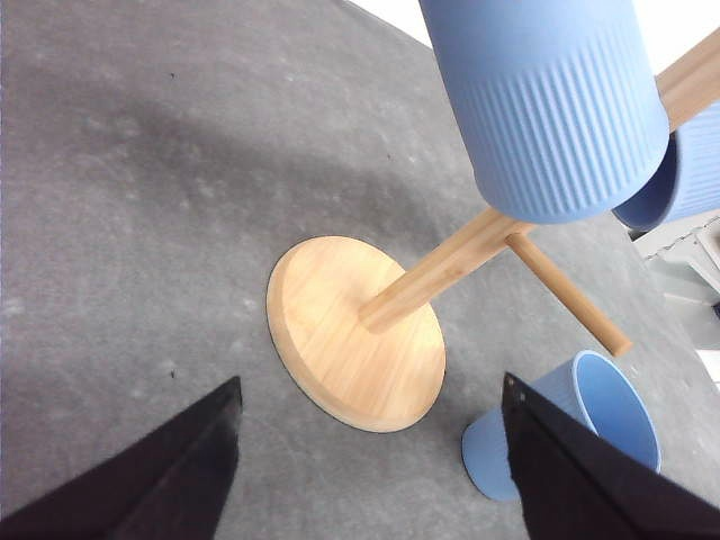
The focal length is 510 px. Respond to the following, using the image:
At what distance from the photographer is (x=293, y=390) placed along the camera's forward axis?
1.034 feet

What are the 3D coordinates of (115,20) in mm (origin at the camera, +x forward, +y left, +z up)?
(391, 198, 190)

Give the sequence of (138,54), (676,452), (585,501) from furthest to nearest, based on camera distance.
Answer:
(676,452) > (138,54) > (585,501)

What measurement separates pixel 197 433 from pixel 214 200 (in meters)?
0.28

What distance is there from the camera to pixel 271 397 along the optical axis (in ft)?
1.00

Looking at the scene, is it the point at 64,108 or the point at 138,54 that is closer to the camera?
the point at 64,108

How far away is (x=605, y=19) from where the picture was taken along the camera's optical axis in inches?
6.53

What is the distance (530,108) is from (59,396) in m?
0.24

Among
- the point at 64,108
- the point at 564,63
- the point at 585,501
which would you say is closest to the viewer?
the point at 585,501

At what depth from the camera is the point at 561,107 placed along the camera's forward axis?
0.595 ft

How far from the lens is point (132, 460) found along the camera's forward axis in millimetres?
87

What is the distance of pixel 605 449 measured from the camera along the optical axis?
91 mm

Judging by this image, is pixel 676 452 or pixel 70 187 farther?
pixel 676 452

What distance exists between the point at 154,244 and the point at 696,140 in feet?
0.98

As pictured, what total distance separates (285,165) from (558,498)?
1.222 feet

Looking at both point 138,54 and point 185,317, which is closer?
point 185,317

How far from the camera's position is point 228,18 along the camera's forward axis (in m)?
0.49

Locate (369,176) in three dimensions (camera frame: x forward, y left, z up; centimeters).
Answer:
(50.2, 0.5, 9.2)

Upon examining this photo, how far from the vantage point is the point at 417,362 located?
38.1 cm

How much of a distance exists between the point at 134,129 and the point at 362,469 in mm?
269

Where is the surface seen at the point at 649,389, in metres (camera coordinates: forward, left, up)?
(0.641, -0.343, -0.150)

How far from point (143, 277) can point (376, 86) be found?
0.42 metres

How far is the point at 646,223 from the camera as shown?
302 mm
